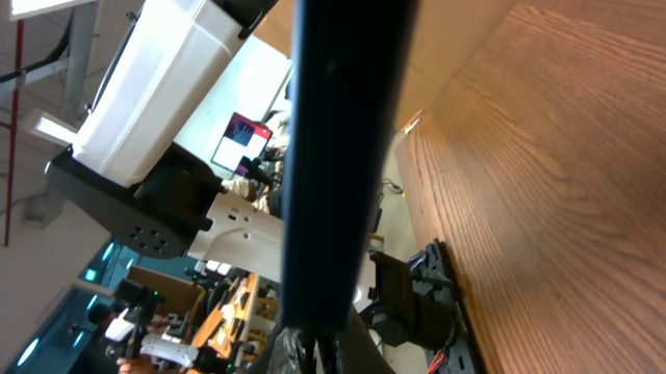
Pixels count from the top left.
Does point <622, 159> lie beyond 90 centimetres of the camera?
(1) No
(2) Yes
1
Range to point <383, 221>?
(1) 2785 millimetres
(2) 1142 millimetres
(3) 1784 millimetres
1
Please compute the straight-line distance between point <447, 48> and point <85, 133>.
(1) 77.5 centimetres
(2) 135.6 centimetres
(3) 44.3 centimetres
1
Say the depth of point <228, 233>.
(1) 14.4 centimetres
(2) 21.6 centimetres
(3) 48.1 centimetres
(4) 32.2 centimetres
4
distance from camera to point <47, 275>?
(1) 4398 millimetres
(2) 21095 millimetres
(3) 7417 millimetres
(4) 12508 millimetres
1
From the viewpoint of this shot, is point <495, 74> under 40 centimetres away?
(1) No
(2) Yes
1
